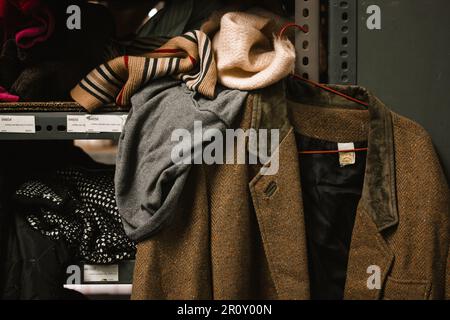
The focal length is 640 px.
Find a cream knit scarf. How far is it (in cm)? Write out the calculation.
Pixel: (251, 52)
Edges: (220, 28), (283, 77)
Apparent span = √((283 − 220)² + (77 − 28)²) = 80 px
Physical span ≈ 14.0 cm
Depth = focal length × physical span / apparent span = 640 × 14.0 / 80 = 112.0 cm
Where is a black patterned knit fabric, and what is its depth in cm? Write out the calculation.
Pixel: (78, 213)
Edges: (30, 180), (134, 253)
Apparent span = √((134 − 30)² + (253 − 180)²) = 127 px
Physical span ≈ 24.0 cm
Depth = focal length × physical span / apparent span = 640 × 24.0 / 127 = 120.9 cm
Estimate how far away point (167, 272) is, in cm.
112.2
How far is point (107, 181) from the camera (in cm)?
126.5
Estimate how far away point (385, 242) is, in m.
1.154
